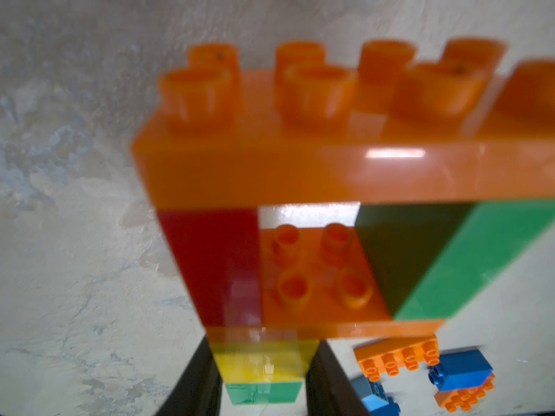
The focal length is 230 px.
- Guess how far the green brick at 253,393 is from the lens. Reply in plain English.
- From where the picture was taken, the green brick at 253,393 is about 9.7 cm away.
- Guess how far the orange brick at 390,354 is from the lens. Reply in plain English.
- From where the picture was taken, the orange brick at 390,354 is about 18.7 cm away.
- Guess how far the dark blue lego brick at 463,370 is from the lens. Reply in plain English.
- From where the picture was taken, the dark blue lego brick at 463,370 is about 20.3 cm away.
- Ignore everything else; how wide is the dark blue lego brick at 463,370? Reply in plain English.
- The real width of the dark blue lego brick at 463,370 is roughly 3.1 cm.
